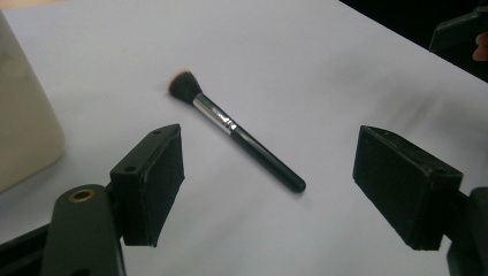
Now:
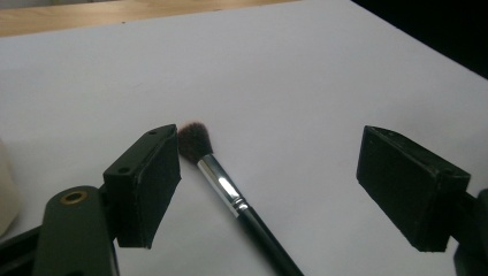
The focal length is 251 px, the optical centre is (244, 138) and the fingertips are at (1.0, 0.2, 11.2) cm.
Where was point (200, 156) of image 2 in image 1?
[194, 96]
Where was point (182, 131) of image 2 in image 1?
[175, 79]
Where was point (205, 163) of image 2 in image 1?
[198, 100]
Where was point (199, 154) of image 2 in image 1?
[193, 94]
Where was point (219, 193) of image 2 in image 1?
[213, 120]
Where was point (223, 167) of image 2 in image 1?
[213, 100]
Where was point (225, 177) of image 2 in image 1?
[216, 108]
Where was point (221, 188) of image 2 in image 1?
[214, 115]
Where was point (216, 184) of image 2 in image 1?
[210, 113]
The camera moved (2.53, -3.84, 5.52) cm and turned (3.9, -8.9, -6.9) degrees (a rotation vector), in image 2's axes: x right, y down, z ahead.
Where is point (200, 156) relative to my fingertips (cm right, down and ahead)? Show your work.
Same point in image 1: (194, 96)
Lens distortion: small
Without the rotation = (194, 96) rotated by (-3.9, 8.9, 6.9) degrees = (238, 111)
Disparity in y = 111 - 156 = -45 px
Pixels from centre = 111 - 138 = -27 px
Depth = (focal length * move down - pixels from centre * move ahead) / disparity = (251 * (-3.84) - (-27) * 5.52) / (-45) = (-963.84 - (-149.04)) / (-45) = -814.8 / (-45) = 18.1 cm
Right of the camera = (x - centre x) * depth / focal length = (200 - 244) * 18.1 / 251 = -3.2 cm
Down from the camera = (y - centre y) * depth / focal length = (156 - 138) * 18.1 / 251 = 1.3 cm
Offset = (right, down, depth) - fingertips = (-3.2, 1.3, 18.1) - (1.0, 0.2, 11.2) = (-4.2, 1.1, 6.9) cm
Would the fingertips close on that exact spot? no
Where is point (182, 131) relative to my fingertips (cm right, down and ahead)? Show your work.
Same point in image 1: (175, 79)
Lens distortion: small
Without the rotation = (175, 79) rotated by (-3.9, 8.9, 6.9) degrees = (222, 93)
Disparity in x = 222 - 182 = 40 px
Pixels from centre = 222 - 244 = -22 px
Depth = (focal length * move right - pixels from centre * move ahead) / disparity = (251 * 2.53 - (-22) * 5.52) / 40 = (635.03 - (-121.44)) / 40 = 756.47 / 40 = 18.9 cm
Right of the camera = (x - centre x) * depth / focal length = (182 - 244) * 18.9 / 251 = -4.7 cm
Down from the camera = (y - centre y) * depth / focal length = (131 - 138) * 18.9 / 251 = -0.5 cm
Offset = (right, down, depth) - fingertips = (-4.7, -0.5, 18.9) - (1.0, 0.2, 11.2) = (-5.7, -0.7, 7.7) cm
Would the fingertips close on that exact spot? no
